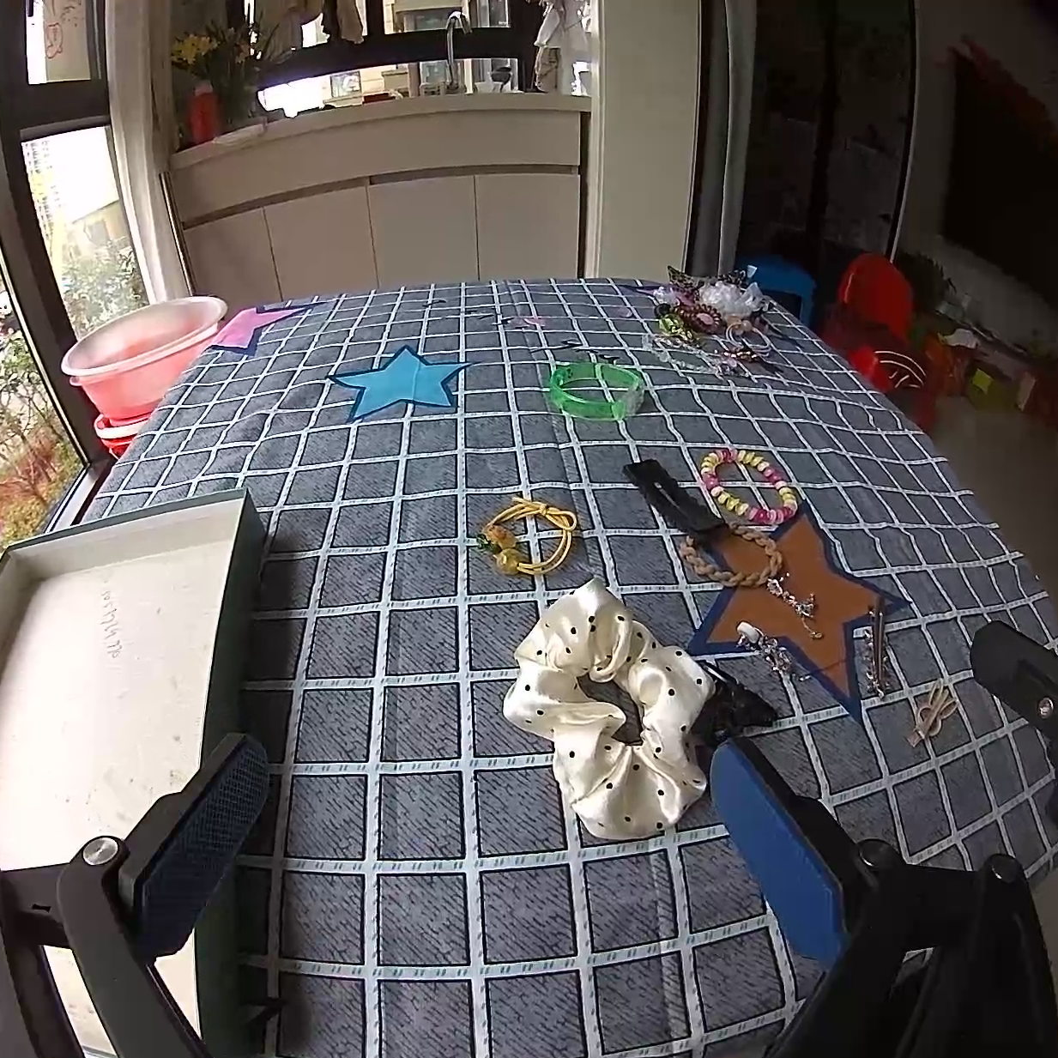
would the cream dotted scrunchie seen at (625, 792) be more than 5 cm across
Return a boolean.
True

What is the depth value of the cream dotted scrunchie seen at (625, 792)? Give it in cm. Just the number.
18.0

